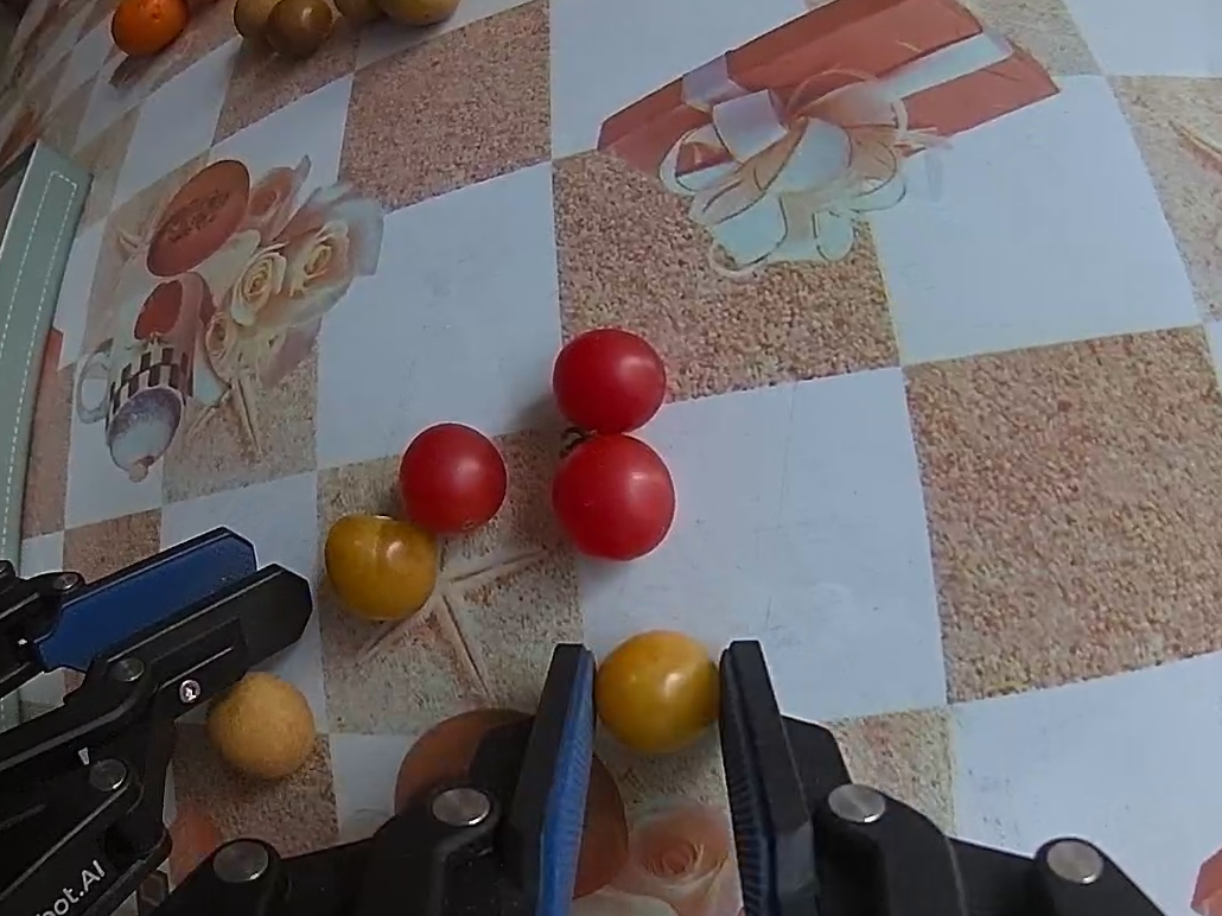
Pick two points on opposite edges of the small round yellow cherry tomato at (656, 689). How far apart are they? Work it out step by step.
Physical size ≈ 2.1 cm
Opposite edges: (650, 631), (663, 754)
Size in the image = √((663 − 650)² + (754 − 631)²) = 124 px
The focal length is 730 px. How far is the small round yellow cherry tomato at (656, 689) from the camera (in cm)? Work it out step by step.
Distance = focal length × physical size ÷ size in the image = 730 × 2.1 ÷ 124 = 12.4 cm
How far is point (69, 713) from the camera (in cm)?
9.1
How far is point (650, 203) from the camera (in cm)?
14.7
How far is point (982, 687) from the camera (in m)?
0.114
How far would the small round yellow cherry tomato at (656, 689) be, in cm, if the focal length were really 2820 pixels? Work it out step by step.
Distance = focal length × physical size ÷ size in the image = 2820 × 2.1 ÷ 124 = 47.8 cm
